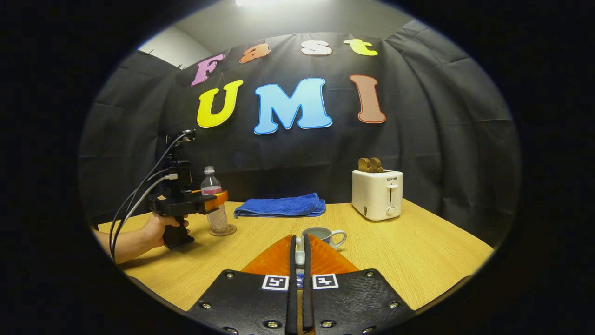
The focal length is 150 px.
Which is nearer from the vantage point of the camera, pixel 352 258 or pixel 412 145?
pixel 352 258

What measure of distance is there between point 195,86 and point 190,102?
0.161m

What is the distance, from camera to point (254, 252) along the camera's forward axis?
281 millimetres

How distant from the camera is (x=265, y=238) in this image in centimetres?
35.1

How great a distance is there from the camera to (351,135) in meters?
0.597

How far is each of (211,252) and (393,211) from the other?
505 mm

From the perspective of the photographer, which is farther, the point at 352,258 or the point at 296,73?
the point at 296,73

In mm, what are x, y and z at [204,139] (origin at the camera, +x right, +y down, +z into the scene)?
(-508, -194, 670)

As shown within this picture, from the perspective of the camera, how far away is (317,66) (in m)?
0.586

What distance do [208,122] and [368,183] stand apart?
80.4cm

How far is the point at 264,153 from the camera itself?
0.646 m

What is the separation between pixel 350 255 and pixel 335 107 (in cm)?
62.9

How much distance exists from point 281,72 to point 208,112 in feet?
1.516

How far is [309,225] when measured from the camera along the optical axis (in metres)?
0.428

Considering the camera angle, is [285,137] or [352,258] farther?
[285,137]

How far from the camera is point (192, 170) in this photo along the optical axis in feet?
2.257

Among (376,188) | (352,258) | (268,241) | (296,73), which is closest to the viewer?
(352,258)

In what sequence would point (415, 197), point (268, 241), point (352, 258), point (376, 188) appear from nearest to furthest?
point (352, 258)
point (268, 241)
point (376, 188)
point (415, 197)

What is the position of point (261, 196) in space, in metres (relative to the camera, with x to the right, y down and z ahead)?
(-0.171, 0.133, 0.680)

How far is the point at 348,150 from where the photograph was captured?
0.604 metres

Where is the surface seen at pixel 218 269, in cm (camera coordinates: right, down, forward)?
(-16.0, 22.3, 20.1)

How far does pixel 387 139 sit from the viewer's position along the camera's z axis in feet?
1.901

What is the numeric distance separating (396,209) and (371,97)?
57.8cm
